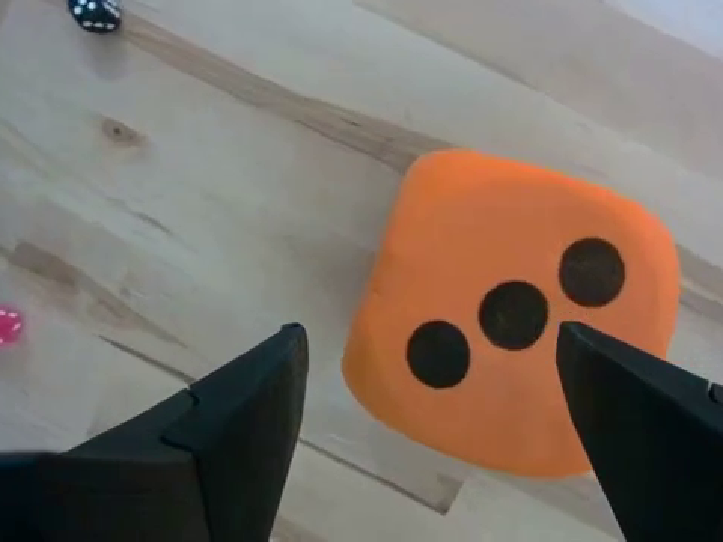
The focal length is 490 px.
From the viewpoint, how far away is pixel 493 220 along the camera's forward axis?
120mm

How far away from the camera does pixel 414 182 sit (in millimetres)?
129

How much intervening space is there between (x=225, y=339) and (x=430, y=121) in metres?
0.126

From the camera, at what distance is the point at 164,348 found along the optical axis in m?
0.220

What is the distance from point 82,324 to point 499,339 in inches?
7.36

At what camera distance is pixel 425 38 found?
20.0 cm

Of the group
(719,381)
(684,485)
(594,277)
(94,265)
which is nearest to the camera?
(684,485)

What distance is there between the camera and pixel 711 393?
2.67 inches

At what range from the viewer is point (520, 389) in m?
0.124

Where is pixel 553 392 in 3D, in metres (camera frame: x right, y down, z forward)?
(0.049, 0.031, 0.123)

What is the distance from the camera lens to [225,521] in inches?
2.69

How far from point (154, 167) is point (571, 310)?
0.589 feet

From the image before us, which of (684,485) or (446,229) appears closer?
(684,485)

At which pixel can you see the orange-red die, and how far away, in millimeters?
(514, 309), 121 millimeters

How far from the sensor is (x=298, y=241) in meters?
0.210

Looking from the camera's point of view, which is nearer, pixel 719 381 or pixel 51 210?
pixel 719 381

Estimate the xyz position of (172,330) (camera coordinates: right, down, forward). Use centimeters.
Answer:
(-8.1, 2.6, 21.9)

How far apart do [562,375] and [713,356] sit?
0.134 metres
